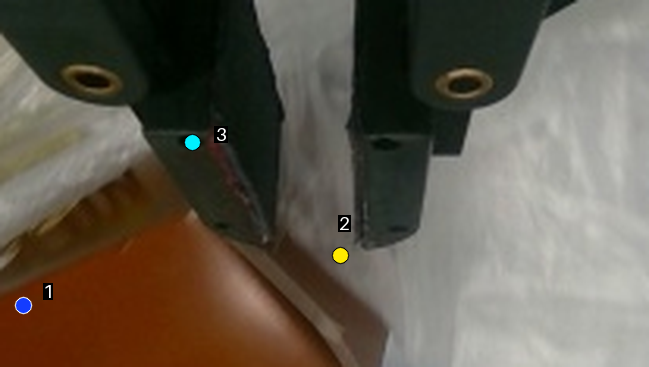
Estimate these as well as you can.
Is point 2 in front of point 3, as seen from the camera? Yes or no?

no

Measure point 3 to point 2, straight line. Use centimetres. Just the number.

3.9

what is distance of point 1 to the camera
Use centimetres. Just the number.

10.7

